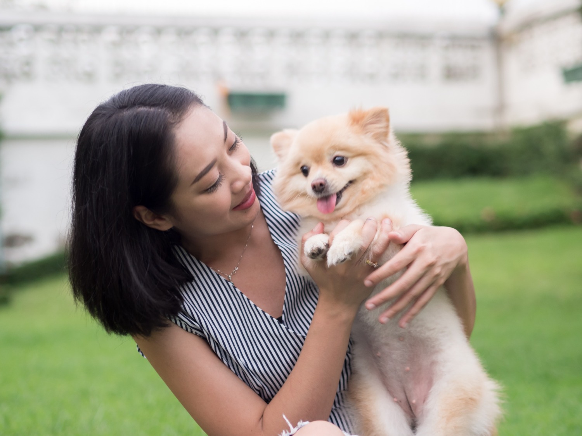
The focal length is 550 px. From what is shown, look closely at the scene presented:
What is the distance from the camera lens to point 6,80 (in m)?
9.02

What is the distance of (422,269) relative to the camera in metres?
1.59

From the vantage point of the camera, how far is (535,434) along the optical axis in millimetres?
2838

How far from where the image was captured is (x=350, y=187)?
6.56 feet

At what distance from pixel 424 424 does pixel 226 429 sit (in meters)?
0.68

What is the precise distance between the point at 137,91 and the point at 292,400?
1.03m

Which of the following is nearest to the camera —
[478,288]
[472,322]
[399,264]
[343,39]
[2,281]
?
[399,264]

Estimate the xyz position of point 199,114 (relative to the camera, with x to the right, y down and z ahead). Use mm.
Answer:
(-280, -317, 1672)

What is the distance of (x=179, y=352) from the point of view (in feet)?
5.37

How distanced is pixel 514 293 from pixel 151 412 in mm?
4181

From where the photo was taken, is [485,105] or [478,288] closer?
[478,288]

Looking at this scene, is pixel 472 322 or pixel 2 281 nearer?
pixel 472 322

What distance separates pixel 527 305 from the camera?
5645 millimetres

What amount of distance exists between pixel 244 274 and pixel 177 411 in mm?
2014

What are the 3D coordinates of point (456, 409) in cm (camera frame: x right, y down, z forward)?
(54, 62, 178)

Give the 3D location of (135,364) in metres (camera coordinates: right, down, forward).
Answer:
(-1.38, 1.30, 4.87)

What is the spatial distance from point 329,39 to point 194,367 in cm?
921

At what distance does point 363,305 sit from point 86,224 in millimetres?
957

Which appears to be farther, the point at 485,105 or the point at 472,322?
the point at 485,105

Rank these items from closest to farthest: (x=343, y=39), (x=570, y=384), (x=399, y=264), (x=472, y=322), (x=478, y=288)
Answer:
(x=399, y=264) < (x=472, y=322) < (x=570, y=384) < (x=478, y=288) < (x=343, y=39)

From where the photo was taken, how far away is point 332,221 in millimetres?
1982

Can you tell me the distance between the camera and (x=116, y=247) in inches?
64.7

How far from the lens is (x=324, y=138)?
6.64 feet
